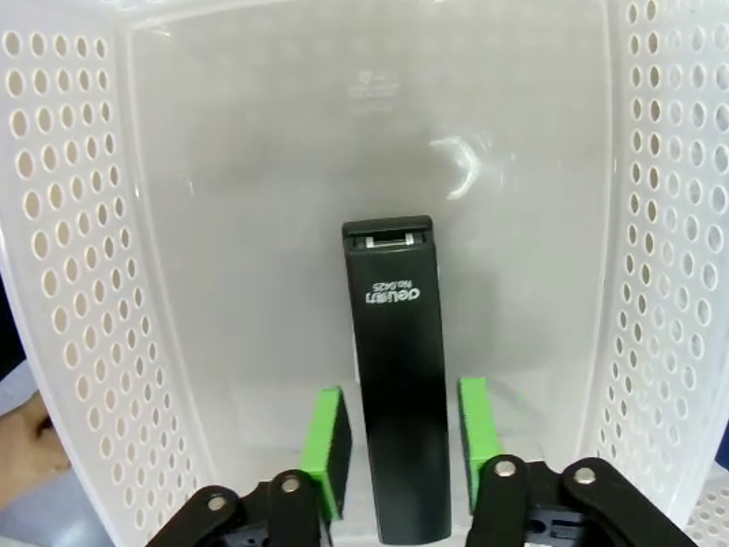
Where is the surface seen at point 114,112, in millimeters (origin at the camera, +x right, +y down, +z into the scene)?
(-89, -57, 154)

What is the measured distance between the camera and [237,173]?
6.89 inches

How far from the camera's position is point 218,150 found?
0.17 m

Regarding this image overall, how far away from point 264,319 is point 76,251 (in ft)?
0.26

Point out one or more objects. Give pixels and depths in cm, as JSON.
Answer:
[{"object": "stapler", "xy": [397, 378], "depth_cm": 15.4}]

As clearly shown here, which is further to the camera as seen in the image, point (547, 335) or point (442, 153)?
point (547, 335)

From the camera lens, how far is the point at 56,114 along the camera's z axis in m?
0.12

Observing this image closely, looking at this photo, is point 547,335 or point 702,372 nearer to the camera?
point 702,372

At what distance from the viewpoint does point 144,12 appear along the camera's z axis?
5.86 inches

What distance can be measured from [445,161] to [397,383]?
8.0 cm

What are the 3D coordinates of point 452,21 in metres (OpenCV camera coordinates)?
(0.031, -0.088, 0.156)

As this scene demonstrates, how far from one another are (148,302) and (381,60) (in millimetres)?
125

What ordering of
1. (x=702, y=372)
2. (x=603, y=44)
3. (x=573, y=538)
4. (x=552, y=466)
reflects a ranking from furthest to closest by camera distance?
(x=552, y=466), (x=603, y=44), (x=702, y=372), (x=573, y=538)

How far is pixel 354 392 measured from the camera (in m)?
0.21

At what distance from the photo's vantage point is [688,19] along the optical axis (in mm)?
115

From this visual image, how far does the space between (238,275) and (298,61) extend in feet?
0.27

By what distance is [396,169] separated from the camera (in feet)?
0.57

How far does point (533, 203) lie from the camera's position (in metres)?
0.18
